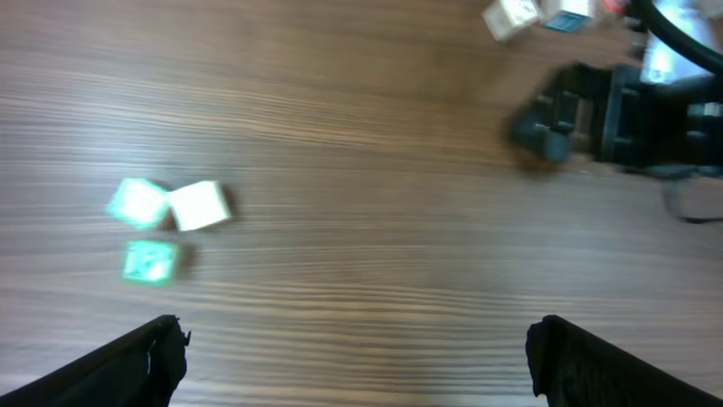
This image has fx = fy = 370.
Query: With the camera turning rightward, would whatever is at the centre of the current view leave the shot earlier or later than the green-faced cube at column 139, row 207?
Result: Later
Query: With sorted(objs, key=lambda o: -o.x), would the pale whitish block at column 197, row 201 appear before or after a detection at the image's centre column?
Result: After
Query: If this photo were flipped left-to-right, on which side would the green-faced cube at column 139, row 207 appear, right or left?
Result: Right
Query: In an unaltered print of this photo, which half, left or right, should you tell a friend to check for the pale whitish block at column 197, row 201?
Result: Left
